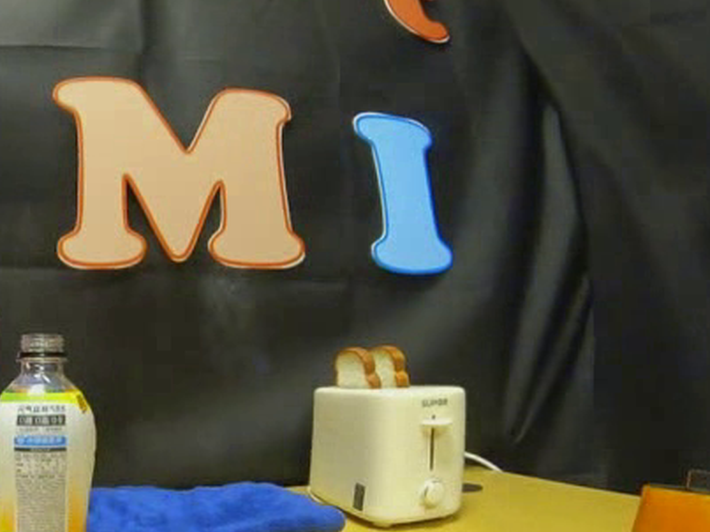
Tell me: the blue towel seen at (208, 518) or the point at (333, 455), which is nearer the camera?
the blue towel seen at (208, 518)
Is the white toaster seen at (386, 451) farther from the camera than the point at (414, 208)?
nope
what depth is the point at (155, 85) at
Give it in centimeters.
79.8 centimeters
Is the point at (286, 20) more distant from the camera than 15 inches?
yep
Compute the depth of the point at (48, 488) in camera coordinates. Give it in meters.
0.226 meters
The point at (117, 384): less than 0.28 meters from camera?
nope
